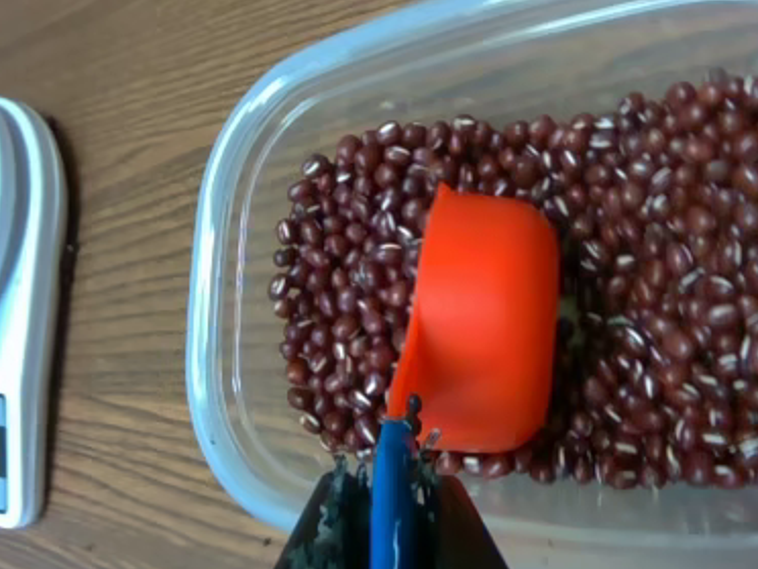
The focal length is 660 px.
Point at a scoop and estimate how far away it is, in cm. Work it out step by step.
Location: (479, 341)
Endpoints: (458, 449), (508, 197)
Size in pixels = sqrt((508 - 458)^2 + (449 - 197)^2) = 257 px
Actual size ≈ 5.8 cm
Depth = focal length * actual size / size in pixels = 660 * 5.8 / 257 = 14.9 cm
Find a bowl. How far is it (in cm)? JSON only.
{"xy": [614, 21], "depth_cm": 13.1}
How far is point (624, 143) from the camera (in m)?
0.163
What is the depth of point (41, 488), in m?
0.311
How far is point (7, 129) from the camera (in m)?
0.329
